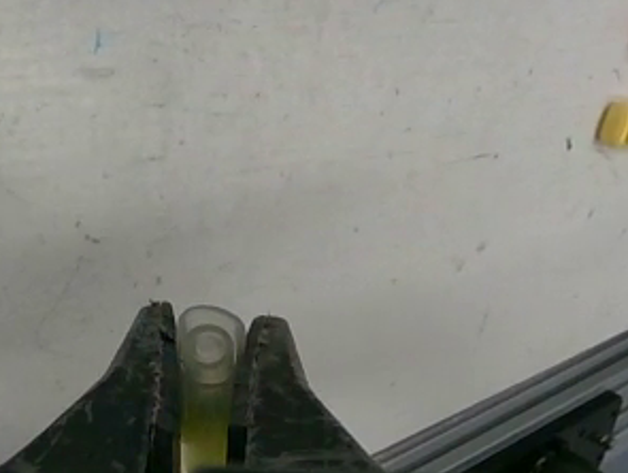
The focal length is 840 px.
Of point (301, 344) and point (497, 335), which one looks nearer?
point (301, 344)

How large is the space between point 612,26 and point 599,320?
209 millimetres

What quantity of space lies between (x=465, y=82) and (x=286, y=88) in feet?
0.331

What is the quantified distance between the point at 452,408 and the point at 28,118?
0.311 m

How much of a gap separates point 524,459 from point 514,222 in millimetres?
184

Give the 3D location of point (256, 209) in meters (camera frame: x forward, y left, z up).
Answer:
(0.307, 0.021, 0.010)

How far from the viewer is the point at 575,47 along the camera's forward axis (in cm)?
40.9

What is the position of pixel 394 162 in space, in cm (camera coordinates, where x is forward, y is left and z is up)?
(35.0, -3.3, 3.0)

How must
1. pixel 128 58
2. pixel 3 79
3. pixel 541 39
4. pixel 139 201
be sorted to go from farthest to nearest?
pixel 541 39 → pixel 139 201 → pixel 128 58 → pixel 3 79

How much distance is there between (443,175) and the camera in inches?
14.87

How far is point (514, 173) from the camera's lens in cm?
41.6

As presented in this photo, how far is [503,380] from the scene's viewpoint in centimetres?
49.7

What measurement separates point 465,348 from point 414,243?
0.095m

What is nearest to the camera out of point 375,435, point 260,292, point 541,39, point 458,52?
point 260,292

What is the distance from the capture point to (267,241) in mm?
317

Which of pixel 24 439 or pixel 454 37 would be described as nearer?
pixel 24 439

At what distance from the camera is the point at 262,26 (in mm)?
276

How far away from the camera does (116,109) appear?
25.0cm

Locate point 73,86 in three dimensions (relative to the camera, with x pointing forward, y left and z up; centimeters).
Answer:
(23.8, 7.0, 4.3)

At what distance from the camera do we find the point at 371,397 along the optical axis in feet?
1.344

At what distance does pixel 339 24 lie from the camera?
11.77 inches

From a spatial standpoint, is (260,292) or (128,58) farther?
(260,292)

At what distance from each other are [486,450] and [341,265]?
0.662ft
